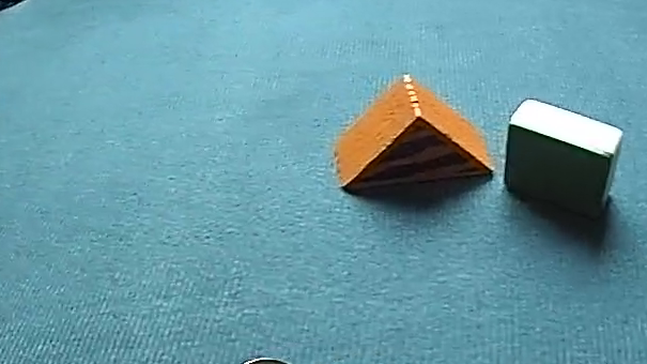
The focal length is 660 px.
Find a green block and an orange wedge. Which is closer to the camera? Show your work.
Green block: pixel (563, 152), depth ≈ 20.6 cm
Orange wedge: pixel (406, 140), depth ≈ 22.9 cm
Depths: 20.6 < 22.9
Closer to the camera: green block
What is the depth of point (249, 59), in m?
0.332
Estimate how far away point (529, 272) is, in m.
0.205
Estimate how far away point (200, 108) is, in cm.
30.6
